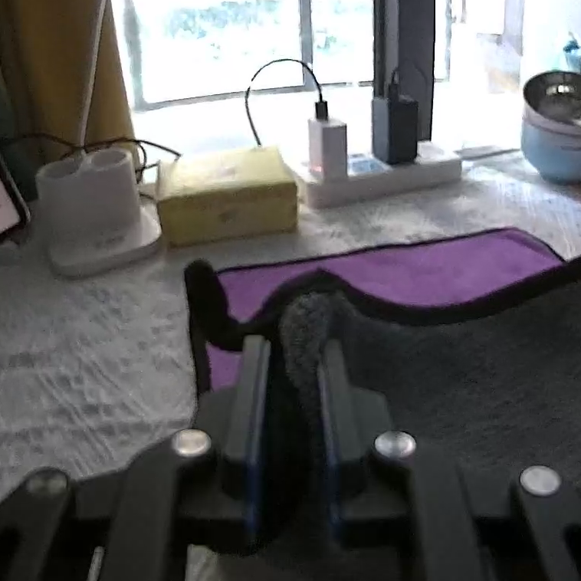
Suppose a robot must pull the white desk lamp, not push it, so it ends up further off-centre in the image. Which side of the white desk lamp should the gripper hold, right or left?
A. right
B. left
B
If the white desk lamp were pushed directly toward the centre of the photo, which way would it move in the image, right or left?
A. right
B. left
A
